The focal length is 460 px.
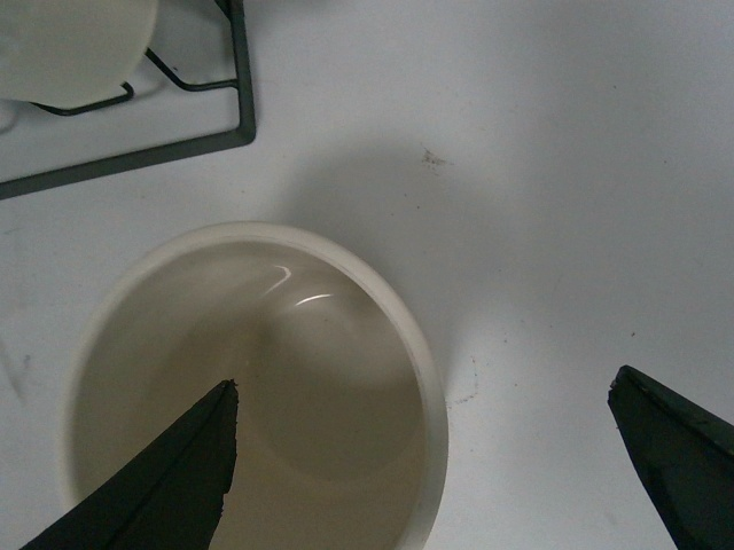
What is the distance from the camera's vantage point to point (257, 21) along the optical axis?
21.5 cm

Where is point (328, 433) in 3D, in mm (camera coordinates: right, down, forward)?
(-16, 62, 183)

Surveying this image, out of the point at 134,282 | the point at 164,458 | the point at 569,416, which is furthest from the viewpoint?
the point at 569,416

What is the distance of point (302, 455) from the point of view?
7.23 inches

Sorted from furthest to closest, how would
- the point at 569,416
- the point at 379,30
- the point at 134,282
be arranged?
the point at 379,30
the point at 569,416
the point at 134,282

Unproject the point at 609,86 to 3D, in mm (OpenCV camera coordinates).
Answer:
(98, -78, 183)

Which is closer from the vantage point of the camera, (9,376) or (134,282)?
(134,282)

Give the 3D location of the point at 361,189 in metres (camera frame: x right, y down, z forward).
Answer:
(-0.002, -0.039, 0.196)

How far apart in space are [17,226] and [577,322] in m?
0.27

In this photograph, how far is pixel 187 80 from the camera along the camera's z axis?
0.21 metres

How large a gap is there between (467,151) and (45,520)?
25.0cm

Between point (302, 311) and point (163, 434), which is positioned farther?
point (302, 311)

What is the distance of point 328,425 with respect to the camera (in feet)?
0.60

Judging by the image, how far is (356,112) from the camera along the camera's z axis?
7.90 inches

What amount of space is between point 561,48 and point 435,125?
0.198ft

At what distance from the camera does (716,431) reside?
0.246 ft

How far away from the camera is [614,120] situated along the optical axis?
0.593ft

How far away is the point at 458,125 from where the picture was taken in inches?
7.55

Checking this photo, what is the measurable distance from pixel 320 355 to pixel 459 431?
2.48 inches

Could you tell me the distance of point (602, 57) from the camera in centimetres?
18.5

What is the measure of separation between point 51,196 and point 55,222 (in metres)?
0.01

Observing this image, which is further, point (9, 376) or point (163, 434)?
point (9, 376)

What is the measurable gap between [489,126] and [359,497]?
0.16 m
